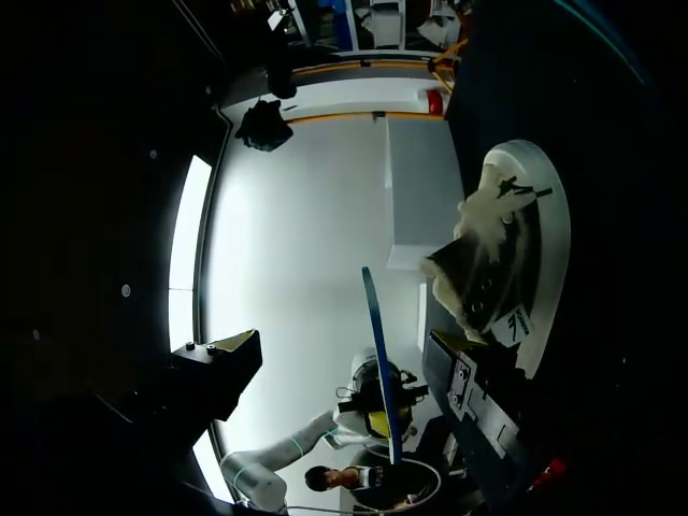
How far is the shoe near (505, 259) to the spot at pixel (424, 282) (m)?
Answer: About 1.55 meters.
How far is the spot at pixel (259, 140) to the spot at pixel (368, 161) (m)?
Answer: About 0.89 meters.
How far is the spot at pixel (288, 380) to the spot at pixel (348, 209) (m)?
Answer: About 1.50 meters.
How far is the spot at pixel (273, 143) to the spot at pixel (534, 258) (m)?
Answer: About 1.55 meters.
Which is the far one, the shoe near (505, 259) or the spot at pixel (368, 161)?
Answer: The spot at pixel (368, 161).
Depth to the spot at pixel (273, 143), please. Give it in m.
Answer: About 1.33 meters.
